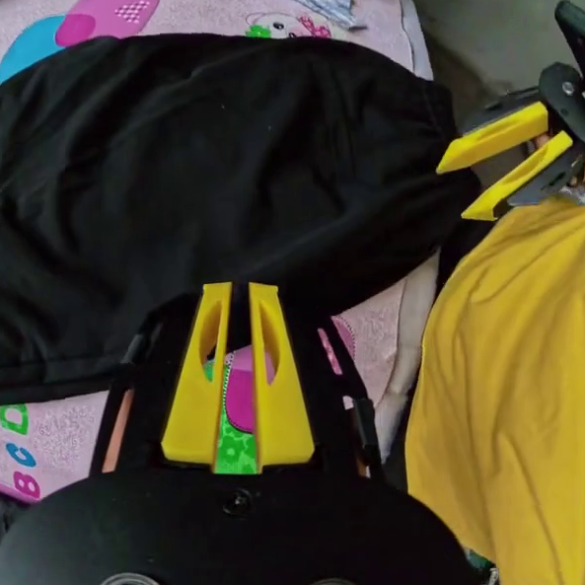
Seen from the camera, point 377,133 lies at a depth of 283 millimeters.
When point 357,336 and point 83,230 are compared by distance to the camera, the closer is point 83,230.
Of point 297,439 and point 166,248, the shallower in depth is point 297,439.
